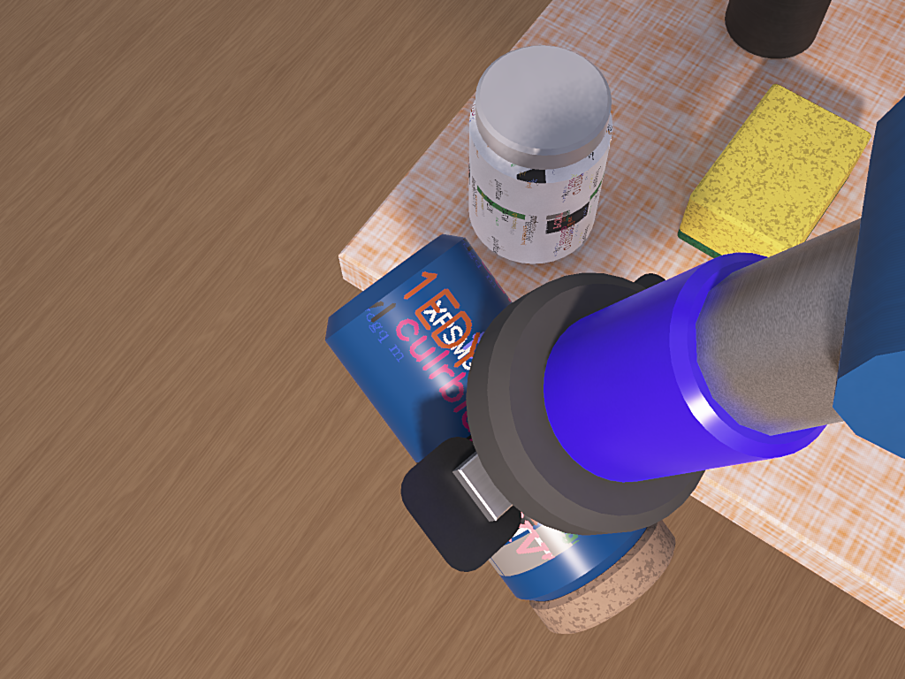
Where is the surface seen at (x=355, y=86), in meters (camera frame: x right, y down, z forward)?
(-0.153, -0.399, 1.722)

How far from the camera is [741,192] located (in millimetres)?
540

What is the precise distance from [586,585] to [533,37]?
1.184ft

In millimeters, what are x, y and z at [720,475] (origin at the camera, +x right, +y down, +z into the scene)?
(128, 65, 520)

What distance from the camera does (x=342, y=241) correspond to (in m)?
1.601

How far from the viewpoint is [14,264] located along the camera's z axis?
1.590 meters

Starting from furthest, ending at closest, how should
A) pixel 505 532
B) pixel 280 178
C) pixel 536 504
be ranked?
1. pixel 280 178
2. pixel 505 532
3. pixel 536 504

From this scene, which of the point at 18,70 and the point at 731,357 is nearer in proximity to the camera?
the point at 731,357

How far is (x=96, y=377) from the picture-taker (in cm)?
151.3

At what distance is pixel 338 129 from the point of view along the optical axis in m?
1.687

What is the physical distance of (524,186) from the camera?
50.0cm

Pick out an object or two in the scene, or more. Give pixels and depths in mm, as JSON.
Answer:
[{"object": "jar", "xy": [537, 152], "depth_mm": 480}]

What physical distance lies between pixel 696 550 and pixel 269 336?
2.123 ft

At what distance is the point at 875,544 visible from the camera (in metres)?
0.505

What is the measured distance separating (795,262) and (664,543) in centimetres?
18.4

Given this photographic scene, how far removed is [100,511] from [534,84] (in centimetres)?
111.4

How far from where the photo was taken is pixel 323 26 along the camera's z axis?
5.818ft

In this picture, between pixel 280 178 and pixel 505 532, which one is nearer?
pixel 505 532
